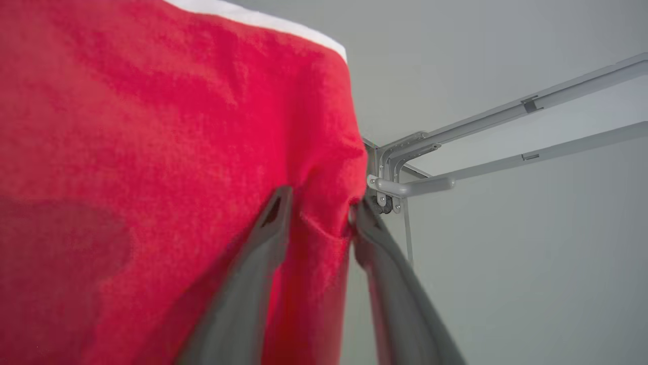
distance from camera to the spot at [514, 37]? Give it in cm. Roughly is fine. Answer in a sentence. Answer: Seen from the camera, the spot at [514, 37] lies at a depth of 36 cm.
Estimate how far from the lens the spot at [582, 56] is. Give it in cm. Roughly is fine. Answer in a sentence. Answer: The distance between the lens and the spot at [582, 56] is 36 cm.
Work out how far the spot at [582, 56] is from the spot at [514, 37]. Give it in cm. Roughly is fine. Answer in a sentence. Answer: The spot at [514, 37] lies at a distance from the spot at [582, 56] of about 12 cm.
